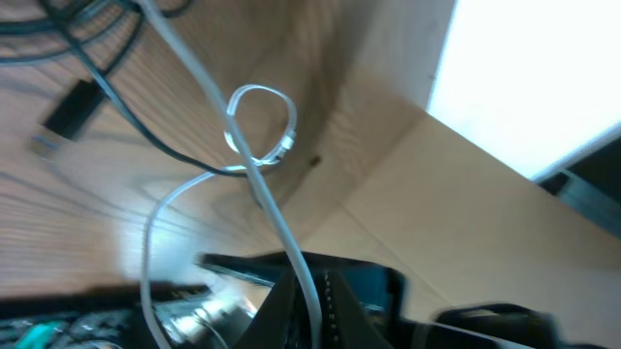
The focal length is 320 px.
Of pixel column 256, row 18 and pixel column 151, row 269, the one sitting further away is pixel column 151, row 269.
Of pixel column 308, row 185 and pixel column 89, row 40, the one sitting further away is pixel column 308, row 185.
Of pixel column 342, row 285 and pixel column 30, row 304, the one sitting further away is pixel column 30, row 304.
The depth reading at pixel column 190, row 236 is 0.464 meters.
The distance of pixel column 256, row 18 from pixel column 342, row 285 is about 0.276 meters.
